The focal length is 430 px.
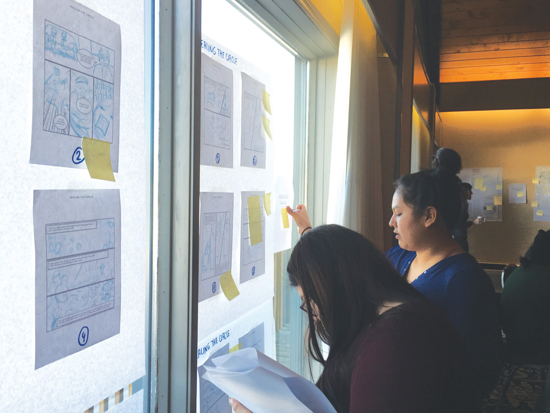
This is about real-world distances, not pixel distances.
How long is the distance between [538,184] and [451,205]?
17.3 feet

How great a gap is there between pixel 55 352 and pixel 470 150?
6.57 meters

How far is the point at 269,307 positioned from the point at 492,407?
2519 millimetres

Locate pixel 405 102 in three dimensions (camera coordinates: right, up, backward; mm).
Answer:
(914, 724, -3000)

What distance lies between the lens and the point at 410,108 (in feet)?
10.8

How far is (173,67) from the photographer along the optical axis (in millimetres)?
865

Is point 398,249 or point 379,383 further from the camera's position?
point 398,249

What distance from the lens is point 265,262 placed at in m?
1.53

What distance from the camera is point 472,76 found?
619cm

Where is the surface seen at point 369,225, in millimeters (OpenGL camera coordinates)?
(491, -99, -2222)

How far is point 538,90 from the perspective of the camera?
19.4 feet

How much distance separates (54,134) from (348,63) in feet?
4.65

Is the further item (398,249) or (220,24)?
(398,249)

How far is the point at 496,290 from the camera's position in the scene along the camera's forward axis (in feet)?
18.2

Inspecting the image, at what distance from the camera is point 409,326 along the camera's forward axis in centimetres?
90

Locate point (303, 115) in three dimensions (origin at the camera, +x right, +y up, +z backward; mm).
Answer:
(137, 437, -2050)

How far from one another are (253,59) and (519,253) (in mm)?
5957

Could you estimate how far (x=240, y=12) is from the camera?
1367 mm

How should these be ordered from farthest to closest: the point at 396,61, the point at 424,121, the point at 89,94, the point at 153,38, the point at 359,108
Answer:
the point at 424,121, the point at 396,61, the point at 359,108, the point at 153,38, the point at 89,94

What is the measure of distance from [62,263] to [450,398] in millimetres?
810

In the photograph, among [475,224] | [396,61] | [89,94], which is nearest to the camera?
[89,94]

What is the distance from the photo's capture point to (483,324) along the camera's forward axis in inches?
55.7

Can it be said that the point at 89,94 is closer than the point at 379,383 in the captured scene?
Yes
